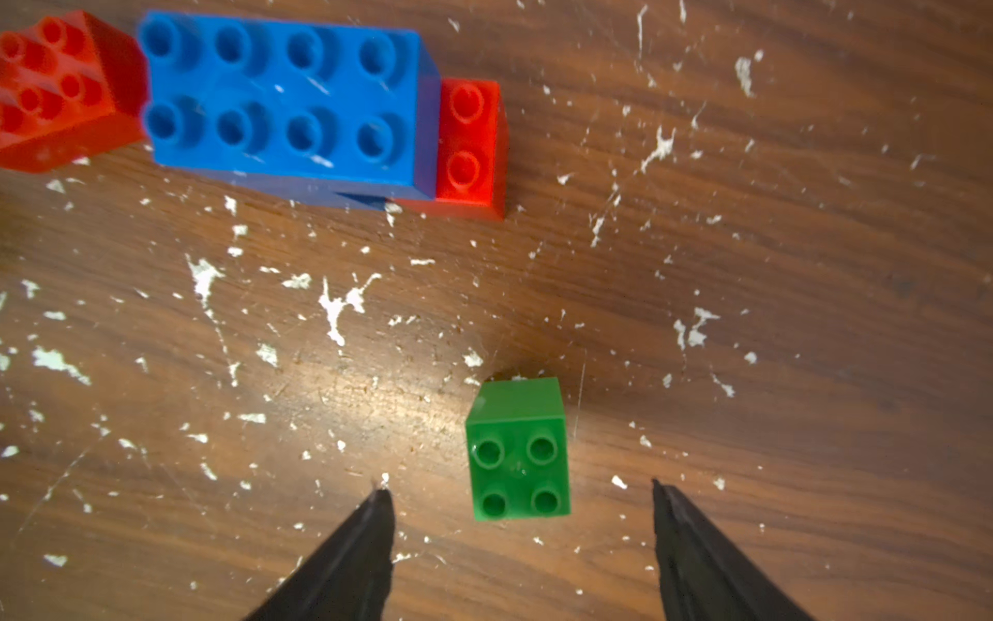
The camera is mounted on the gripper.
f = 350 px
How far would the fingers have to move in a straight line to touch the small red brick at (470, 140)?
Answer: The small red brick at (470, 140) lies roughly 3.8 inches from the fingertips.
